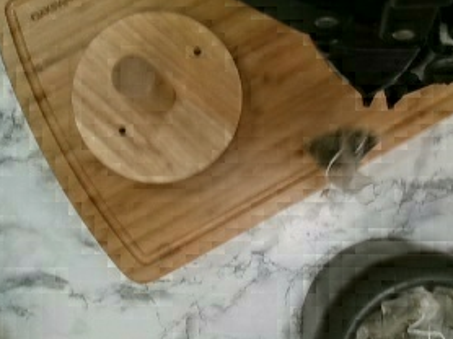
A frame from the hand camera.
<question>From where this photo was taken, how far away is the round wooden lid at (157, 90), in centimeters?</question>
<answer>37.3 centimeters</answer>
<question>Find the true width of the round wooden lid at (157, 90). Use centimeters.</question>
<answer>14.1 centimeters</answer>
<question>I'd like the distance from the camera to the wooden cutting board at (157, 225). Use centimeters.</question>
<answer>44.6 centimeters</answer>
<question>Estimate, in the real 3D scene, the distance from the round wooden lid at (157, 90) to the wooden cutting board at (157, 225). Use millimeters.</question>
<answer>131 millimeters</answer>
